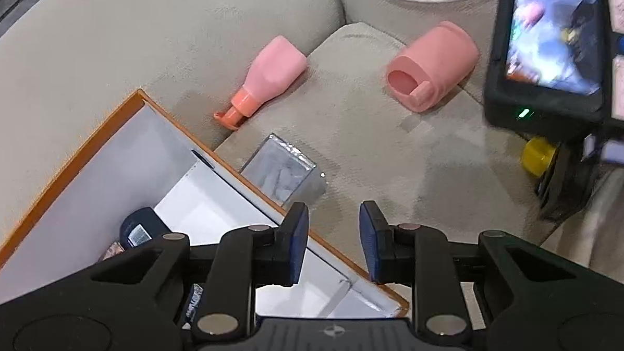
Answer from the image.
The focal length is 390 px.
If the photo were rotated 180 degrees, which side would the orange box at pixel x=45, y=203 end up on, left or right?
right
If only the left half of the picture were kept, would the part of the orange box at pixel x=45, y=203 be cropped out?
no
